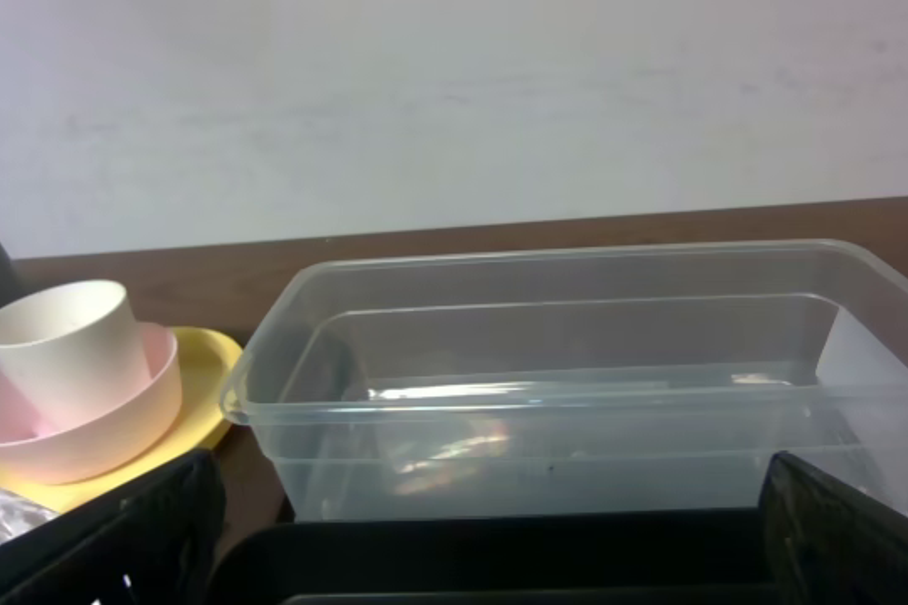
Suppose the image is mirrored across its vertical midline. Is the cream cup then right or left of centre?
A) left B) right
B)

Suppose a grasp at the current spot misses the cream cup. Seen from the camera, which side of the cream cup did the empty grasp land on, left or right?
A) left B) right
B)

Panning which way, left or right, would bring the pale pink bowl at <54, 456> through the centre of the view before it exits?
A) left B) right
A)

